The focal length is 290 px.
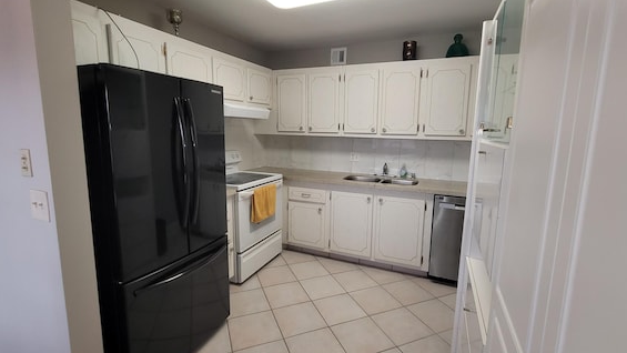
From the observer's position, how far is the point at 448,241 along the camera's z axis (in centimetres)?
267

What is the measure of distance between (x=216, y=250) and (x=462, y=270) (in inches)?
61.9

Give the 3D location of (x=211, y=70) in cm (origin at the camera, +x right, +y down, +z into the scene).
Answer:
(-90, -93, 251)

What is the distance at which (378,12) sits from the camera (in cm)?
243

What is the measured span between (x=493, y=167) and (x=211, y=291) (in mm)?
1832

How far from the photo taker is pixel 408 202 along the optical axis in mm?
2807

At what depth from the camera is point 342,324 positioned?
218cm

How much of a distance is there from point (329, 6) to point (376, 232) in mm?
2130

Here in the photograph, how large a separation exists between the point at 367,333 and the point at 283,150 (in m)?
2.43

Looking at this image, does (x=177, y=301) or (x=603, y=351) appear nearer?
(x=603, y=351)

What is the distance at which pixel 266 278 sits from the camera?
282 cm

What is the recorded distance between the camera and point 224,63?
2657mm

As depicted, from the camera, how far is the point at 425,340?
2.03 metres

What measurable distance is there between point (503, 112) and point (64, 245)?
6.34ft

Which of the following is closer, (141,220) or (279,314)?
(141,220)

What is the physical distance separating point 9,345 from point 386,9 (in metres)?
3.26

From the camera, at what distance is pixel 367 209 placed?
298 cm

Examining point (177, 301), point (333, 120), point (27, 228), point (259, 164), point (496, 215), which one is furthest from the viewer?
point (259, 164)

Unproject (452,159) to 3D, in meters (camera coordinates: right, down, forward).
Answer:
(1.48, -0.19, 3.07)

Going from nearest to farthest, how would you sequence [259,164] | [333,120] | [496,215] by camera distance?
[496,215] → [333,120] → [259,164]

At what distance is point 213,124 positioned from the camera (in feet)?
6.35

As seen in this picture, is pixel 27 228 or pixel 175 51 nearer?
pixel 27 228

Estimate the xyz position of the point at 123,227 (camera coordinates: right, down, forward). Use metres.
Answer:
(-0.91, 0.24, 1.38)
